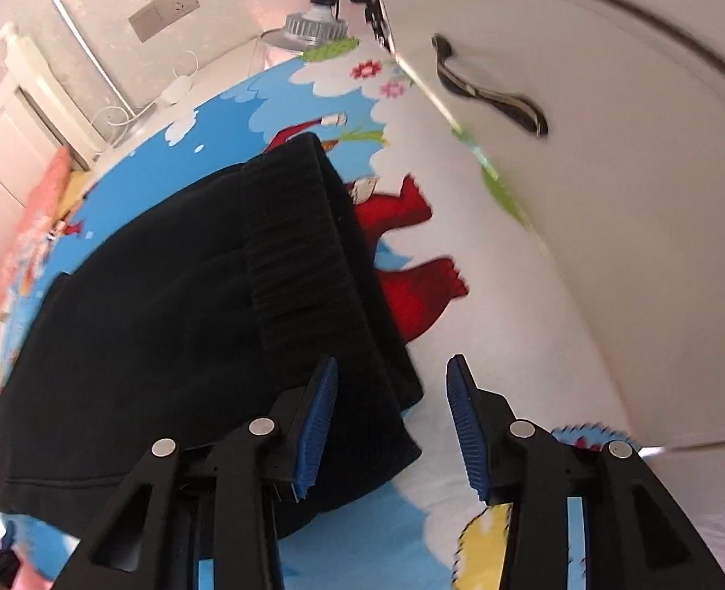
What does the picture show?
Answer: A robot gripper is open over a folded black garment on a brightly printed cartoon cover.
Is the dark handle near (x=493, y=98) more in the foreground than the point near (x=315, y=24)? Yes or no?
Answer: yes
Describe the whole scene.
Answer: A folded black garment lies on a surface covered with a colourful cartoon print of blue sky, white clouds and red figures. Two black gripper fingers with blue pads reach in from the bottom, and a pale panel with a dark curved handle stands on the right. A wall with a socket plate and a white cord are visible at the top left.
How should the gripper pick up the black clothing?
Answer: Pinch a folded edge of the fabric between the fingers and lift slowly so it doesn't drag the printed cover.
